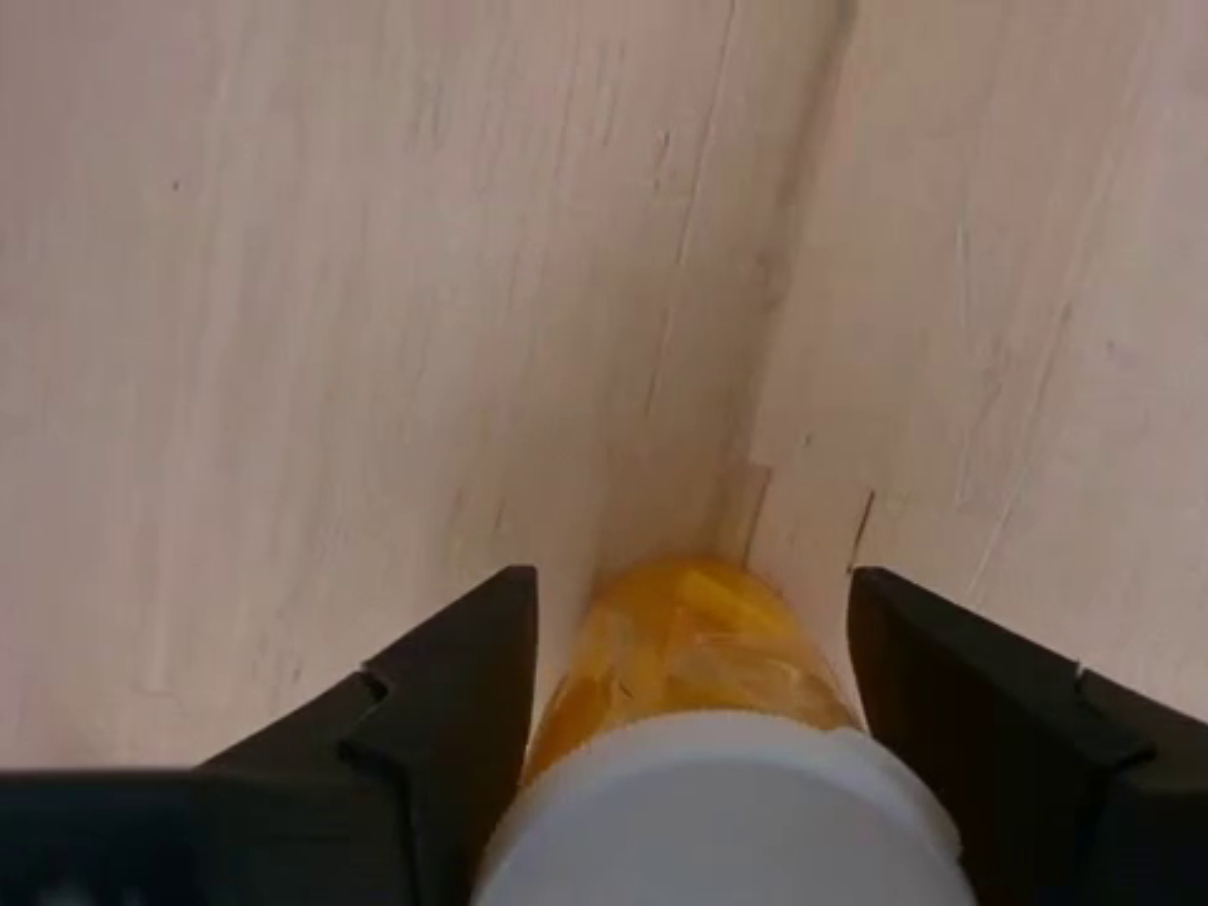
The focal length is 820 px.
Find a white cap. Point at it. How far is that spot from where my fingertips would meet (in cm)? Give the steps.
Where the fingertips would meet: at (707, 598), depth ~ 10.9 cm
White cap: at (713, 806), depth ~ 6.8 cm
Forward = object depth - fingertip depth = 6.8 - 10.9 = -4.1 cm
Right of the fingertips ~ -0.3 cm
Down from the fingertips ~ 1.1 cm
Total distance = sqrt(forward**2 + right**2 + down**2) = sqrt((-4.1)**2 + (-0.3)**2 + 1.1**2) = 4.3 cm
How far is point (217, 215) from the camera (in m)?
0.12
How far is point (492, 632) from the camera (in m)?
0.08
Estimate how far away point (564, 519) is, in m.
0.13
